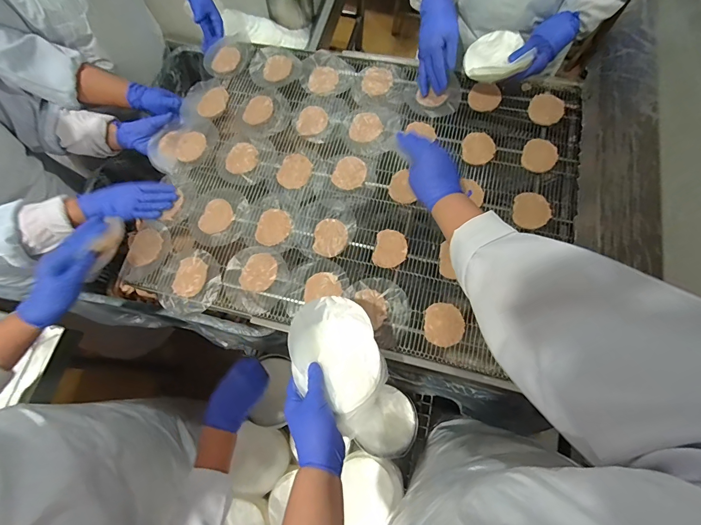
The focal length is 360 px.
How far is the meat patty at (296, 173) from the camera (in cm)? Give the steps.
Endpoints: (277, 171), (312, 171)
Physical size ≈ 7.0 cm
Size in the image = 312 − 277 = 35 px
Depth = focal length × physical size ÷ size in the image = 360 × 7.0 ÷ 35 = 72.0 cm
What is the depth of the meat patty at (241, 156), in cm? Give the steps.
Endpoints: (225, 159), (259, 158)
Physical size ≈ 6.8 cm
Size in the image = √((259 − 225)² + (159 − 158)²) = 34 px
Depth = focal length × physical size ÷ size in the image = 360 × 6.8 ÷ 34 = 72.0 cm
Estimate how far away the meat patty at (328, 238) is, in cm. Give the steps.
Endpoints: (330, 218), (330, 258)
Physical size ≈ 7.3 cm
Size in the image = 258 − 218 = 40 px
Depth = focal length × physical size ÷ size in the image = 360 × 7.3 ÷ 40 = 65.7 cm
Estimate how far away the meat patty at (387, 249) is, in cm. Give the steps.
Endpoints: (389, 229), (389, 269)
Physical size ≈ 7.1 cm
Size in the image = 269 − 229 = 40 px
Depth = focal length × physical size ÷ size in the image = 360 × 7.1 ÷ 40 = 63.9 cm
